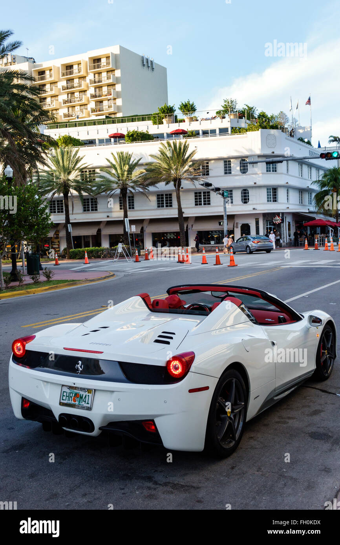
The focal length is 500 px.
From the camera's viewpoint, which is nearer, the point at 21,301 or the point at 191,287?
the point at 191,287

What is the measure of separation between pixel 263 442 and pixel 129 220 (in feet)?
190

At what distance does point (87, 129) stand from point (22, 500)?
73.2 meters

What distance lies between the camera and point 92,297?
14562 millimetres

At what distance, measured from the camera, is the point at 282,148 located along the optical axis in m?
57.4

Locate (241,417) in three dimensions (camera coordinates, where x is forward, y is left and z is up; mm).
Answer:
(3924, -563, -1150)

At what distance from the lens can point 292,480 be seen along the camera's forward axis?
3.38 m

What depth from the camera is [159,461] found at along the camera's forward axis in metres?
3.76

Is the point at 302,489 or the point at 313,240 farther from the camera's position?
the point at 313,240

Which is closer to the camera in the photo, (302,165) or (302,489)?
(302,489)

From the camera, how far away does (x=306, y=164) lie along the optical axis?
2562 inches

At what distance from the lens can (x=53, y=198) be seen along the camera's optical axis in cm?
6159

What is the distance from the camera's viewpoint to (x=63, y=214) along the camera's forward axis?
204ft

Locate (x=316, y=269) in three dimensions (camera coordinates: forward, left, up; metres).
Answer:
(20.09, -5.92, 0.10)

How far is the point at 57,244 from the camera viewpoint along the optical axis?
210 feet

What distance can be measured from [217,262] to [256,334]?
73.0 ft

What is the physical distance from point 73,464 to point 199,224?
56031mm

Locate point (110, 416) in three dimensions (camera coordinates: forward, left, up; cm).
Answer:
(341, 41, -99)

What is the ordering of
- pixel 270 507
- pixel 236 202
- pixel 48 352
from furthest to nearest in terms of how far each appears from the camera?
pixel 236 202 → pixel 48 352 → pixel 270 507

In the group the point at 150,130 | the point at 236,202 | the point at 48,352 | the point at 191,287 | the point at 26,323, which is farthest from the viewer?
the point at 150,130

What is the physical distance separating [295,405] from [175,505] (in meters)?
2.29

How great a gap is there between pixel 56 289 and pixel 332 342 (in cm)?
1378

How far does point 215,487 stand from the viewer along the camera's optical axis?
3293 millimetres
